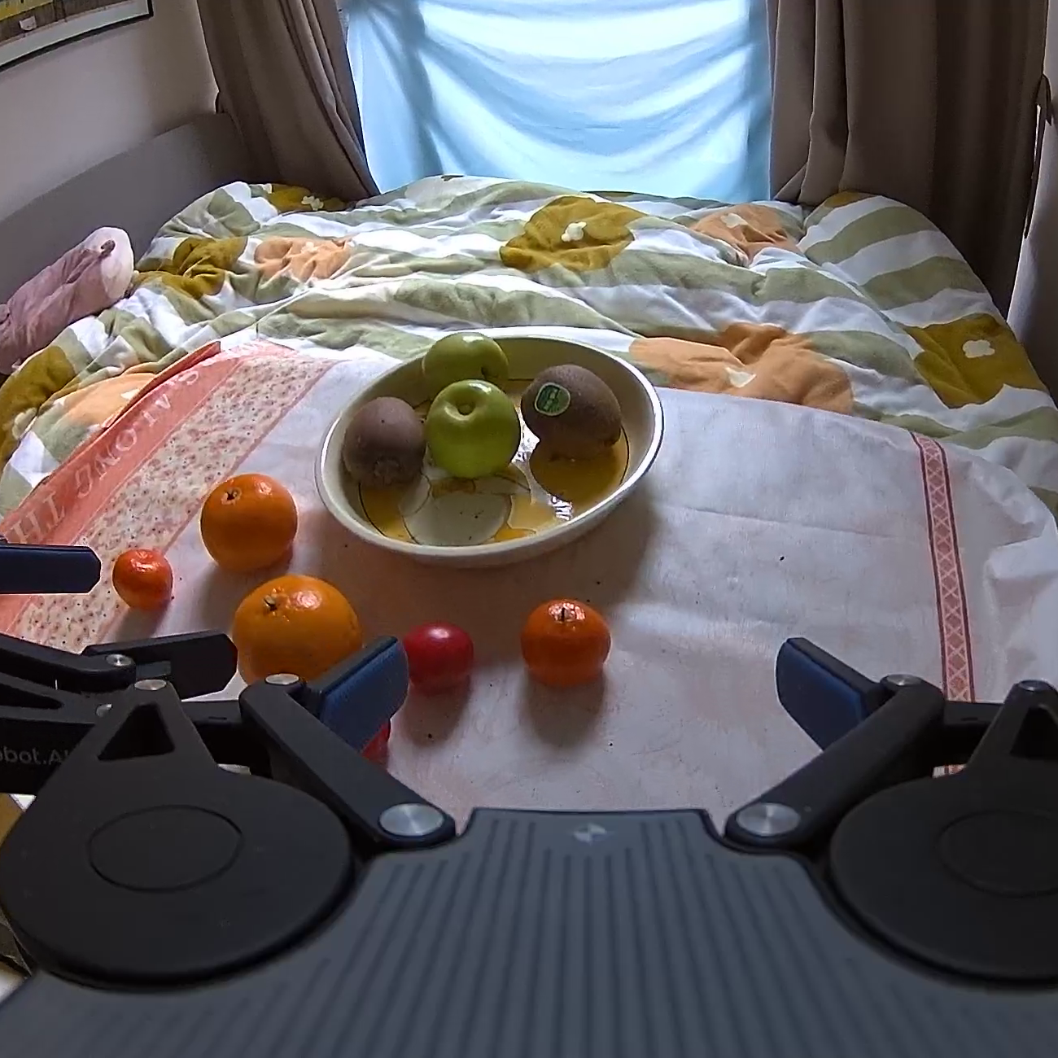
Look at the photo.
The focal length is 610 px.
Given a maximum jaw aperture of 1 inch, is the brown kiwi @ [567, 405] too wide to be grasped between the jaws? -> yes
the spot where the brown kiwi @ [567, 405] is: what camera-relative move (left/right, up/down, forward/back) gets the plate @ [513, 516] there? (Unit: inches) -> right: 1.1, up: 2.4, forward: 0.3
